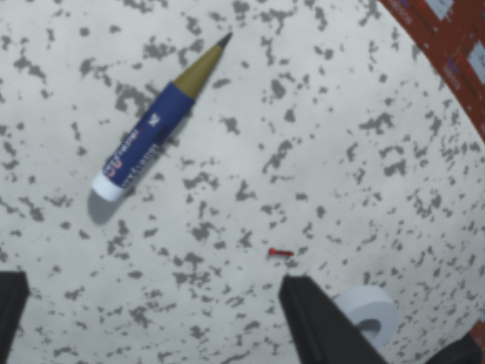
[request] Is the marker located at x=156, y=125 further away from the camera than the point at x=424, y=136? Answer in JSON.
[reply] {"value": false}
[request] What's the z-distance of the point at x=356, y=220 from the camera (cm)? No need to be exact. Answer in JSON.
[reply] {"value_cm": 24}
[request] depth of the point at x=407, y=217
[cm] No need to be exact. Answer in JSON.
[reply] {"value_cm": 25}
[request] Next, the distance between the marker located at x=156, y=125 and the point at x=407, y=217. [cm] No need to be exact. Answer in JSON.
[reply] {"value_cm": 18}
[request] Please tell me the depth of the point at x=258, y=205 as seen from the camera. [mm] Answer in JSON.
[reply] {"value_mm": 224}
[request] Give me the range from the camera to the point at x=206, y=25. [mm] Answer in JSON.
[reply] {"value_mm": 177}
